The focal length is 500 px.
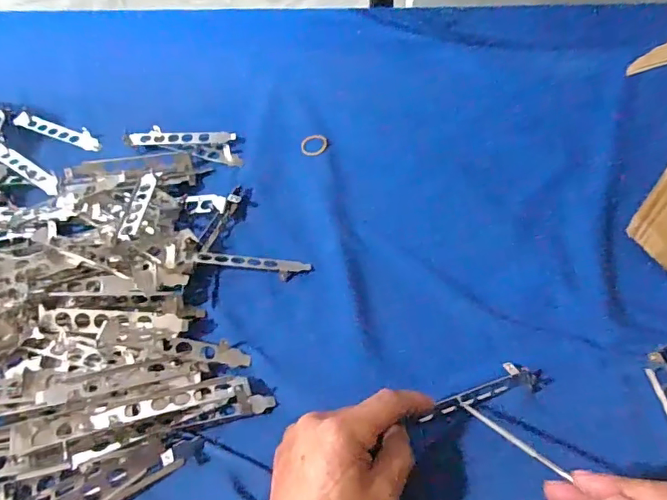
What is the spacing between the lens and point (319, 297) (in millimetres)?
449

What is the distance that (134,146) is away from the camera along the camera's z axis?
562mm

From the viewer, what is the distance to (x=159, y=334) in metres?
0.413

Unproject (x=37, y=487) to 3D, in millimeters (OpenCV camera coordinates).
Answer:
(-214, 172, 359)

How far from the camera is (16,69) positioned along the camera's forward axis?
0.691 metres

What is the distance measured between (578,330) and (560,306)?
2.5cm

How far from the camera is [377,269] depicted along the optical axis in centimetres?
46.4

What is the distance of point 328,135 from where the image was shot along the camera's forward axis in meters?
0.568

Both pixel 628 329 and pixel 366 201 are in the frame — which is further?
pixel 366 201

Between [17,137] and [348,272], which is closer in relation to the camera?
[348,272]

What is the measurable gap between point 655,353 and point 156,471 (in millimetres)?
385

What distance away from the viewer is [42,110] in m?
0.618

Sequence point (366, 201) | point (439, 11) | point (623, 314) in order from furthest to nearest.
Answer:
point (439, 11), point (366, 201), point (623, 314)

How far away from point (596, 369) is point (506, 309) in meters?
0.082

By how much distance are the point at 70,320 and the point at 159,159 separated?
0.208 metres

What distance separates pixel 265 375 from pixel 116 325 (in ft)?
0.431

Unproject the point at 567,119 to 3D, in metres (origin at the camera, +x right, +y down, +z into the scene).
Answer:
(0.276, -0.154, 0.586)

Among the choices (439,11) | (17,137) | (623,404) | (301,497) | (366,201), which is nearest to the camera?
(301,497)

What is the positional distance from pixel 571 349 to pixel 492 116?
12.12 inches

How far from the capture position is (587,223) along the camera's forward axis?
47.0 centimetres

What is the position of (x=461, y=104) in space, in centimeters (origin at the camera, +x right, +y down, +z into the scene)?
(16.0, -18.2, 62.5)

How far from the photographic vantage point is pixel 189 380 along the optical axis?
39.1 cm

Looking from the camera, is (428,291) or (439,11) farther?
(439,11)
